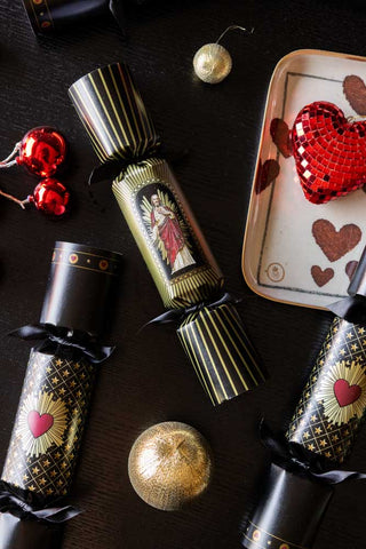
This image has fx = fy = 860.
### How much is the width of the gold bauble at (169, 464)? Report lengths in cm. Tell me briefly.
About 7.5 cm across.

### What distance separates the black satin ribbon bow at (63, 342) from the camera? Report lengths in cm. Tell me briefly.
Close to 73.8 cm.

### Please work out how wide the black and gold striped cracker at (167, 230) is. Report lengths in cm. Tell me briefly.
5.1 cm

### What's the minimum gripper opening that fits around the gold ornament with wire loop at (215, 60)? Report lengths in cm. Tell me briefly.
Approximately 3.3 cm.

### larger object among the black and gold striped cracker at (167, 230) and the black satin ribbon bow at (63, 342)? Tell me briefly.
I'd go with the black and gold striped cracker.

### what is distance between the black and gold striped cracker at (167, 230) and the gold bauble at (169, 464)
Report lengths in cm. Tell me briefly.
19.7 cm

